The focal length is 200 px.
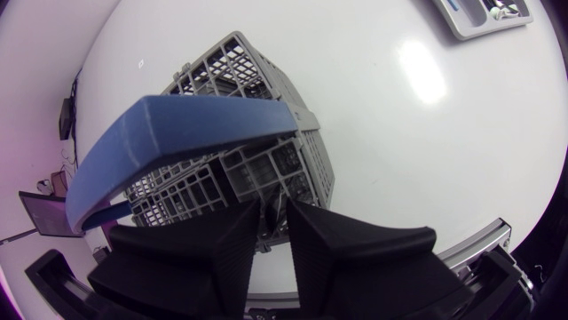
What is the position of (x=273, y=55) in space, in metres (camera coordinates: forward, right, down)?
(0.237, -0.003, -0.119)

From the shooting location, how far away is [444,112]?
173mm

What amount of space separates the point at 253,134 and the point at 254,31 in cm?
22.9

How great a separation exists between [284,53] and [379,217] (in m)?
0.23

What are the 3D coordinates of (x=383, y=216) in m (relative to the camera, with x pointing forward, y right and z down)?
(0.213, 0.133, 0.082)

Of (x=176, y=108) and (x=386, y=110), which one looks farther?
(x=386, y=110)

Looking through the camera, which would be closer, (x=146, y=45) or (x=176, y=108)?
(x=176, y=108)

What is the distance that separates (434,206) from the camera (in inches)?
7.40

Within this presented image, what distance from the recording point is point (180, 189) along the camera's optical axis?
0.504ft

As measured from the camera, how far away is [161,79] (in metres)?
0.31

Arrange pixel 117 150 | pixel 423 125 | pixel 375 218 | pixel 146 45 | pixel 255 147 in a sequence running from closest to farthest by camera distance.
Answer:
pixel 117 150 → pixel 255 147 → pixel 423 125 → pixel 375 218 → pixel 146 45

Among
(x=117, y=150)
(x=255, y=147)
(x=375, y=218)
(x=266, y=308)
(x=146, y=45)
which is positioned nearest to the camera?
(x=117, y=150)

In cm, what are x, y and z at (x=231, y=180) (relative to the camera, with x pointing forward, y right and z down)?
(13.4, -3.0, 2.1)

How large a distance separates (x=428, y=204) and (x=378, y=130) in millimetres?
116

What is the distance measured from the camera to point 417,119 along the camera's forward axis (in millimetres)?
188

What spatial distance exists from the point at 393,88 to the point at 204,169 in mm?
211

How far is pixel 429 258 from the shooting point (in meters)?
0.04

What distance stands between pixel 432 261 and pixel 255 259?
0.30 metres

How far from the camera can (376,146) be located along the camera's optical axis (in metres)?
0.21

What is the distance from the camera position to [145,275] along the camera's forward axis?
3.5 centimetres

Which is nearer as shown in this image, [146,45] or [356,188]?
[356,188]

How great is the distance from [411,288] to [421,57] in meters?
0.25

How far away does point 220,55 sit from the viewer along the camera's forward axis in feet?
0.44
